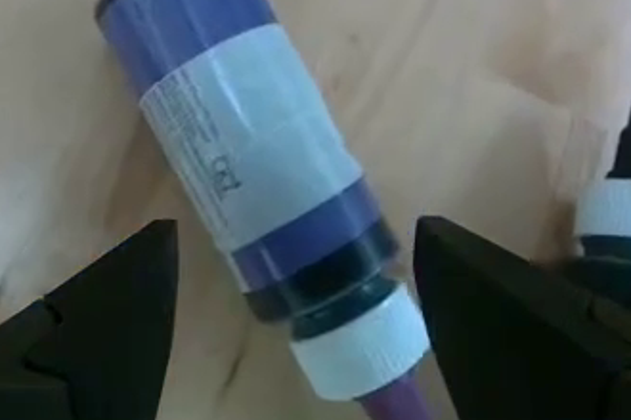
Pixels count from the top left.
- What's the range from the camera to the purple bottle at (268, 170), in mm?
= 120
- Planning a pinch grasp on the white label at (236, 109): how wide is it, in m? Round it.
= 0.03
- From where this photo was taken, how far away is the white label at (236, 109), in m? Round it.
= 0.12
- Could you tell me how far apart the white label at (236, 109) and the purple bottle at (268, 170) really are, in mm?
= 13
